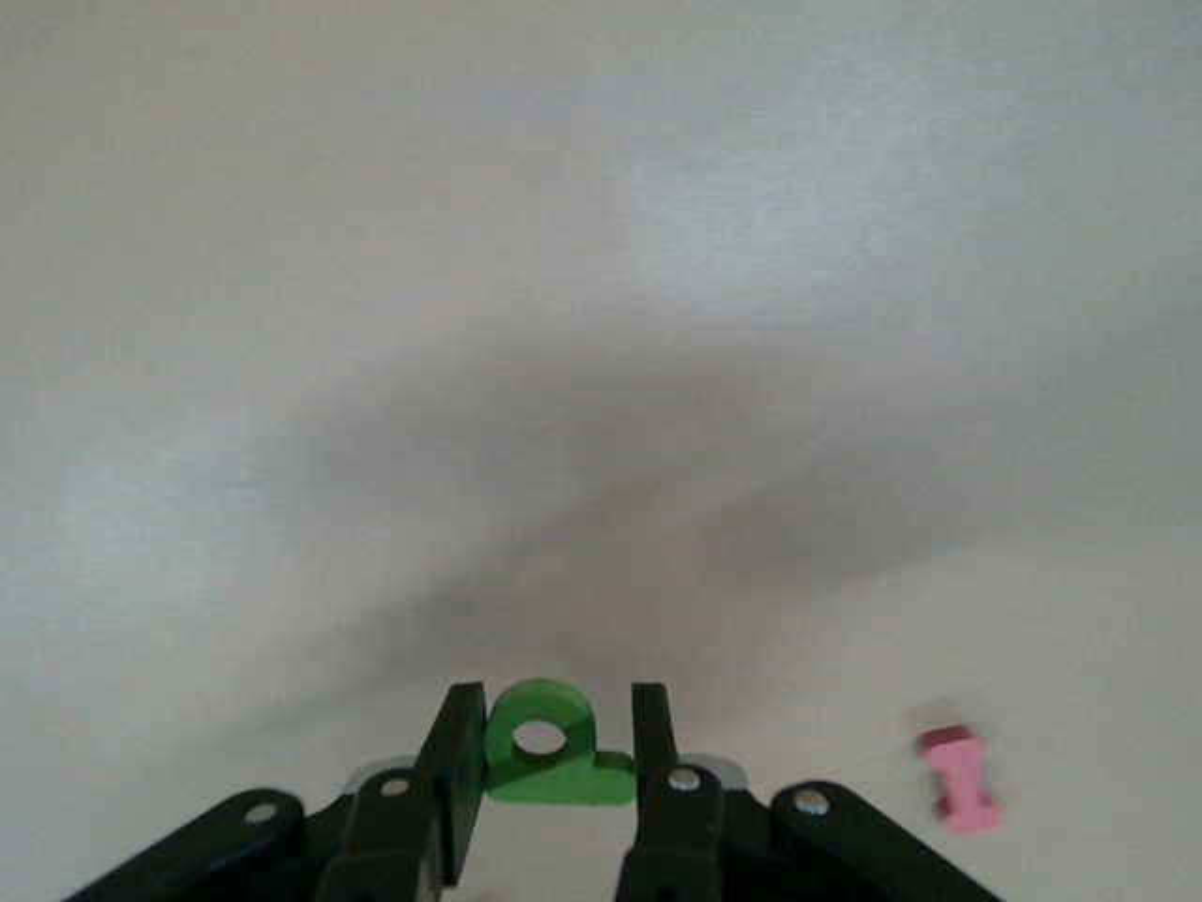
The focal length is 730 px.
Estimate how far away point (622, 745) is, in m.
0.234
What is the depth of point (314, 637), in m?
0.238
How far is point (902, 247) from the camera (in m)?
0.195
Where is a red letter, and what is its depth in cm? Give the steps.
Location: (958, 775)
Opposite edges: (946, 728), (975, 831)
Apparent span = √((975 − 946)² + (831 − 728)²) = 107 px
Physical span ≈ 3.4 cm
Depth = focal length × physical span / apparent span = 730 × 3.4 / 107 = 23.2 cm
